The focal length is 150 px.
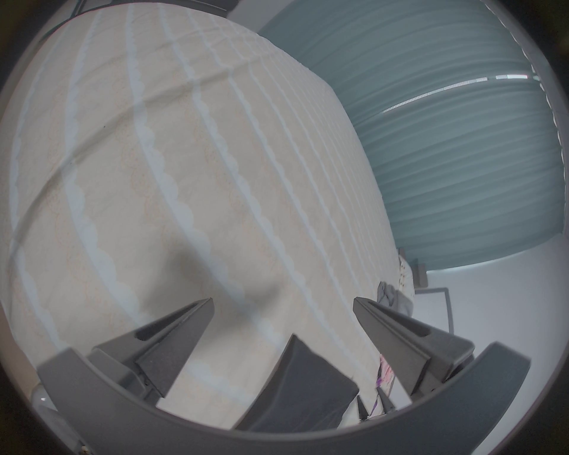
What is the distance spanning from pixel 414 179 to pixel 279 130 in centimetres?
140.7

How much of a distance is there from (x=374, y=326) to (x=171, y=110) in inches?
9.85

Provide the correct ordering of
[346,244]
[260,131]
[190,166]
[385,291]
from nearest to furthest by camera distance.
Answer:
[190,166] → [260,131] → [346,244] → [385,291]

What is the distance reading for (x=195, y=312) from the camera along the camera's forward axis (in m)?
0.073

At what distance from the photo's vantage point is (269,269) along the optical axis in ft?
0.572

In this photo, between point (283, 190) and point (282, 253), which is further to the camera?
point (283, 190)

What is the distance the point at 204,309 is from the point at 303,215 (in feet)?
0.622

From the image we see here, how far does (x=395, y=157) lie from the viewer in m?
1.057

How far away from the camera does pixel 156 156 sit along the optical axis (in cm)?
10.6

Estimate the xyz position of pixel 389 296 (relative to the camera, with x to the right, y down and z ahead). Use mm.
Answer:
(393, 256, 474)

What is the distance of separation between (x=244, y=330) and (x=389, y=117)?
1.562 m

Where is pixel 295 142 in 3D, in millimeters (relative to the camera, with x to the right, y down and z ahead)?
(22, -163, 271)

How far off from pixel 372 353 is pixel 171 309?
602 mm

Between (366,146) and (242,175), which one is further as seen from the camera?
(366,146)

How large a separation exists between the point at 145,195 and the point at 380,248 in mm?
767

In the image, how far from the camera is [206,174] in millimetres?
140

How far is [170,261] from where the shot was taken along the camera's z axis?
106 mm

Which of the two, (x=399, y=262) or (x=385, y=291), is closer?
(x=385, y=291)

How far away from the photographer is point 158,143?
0.352 feet

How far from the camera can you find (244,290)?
14.6cm

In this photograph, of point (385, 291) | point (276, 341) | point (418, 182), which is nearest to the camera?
point (276, 341)

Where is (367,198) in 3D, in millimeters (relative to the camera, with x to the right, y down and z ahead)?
(359, -126, 606)

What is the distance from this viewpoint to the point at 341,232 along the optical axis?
0.331 m
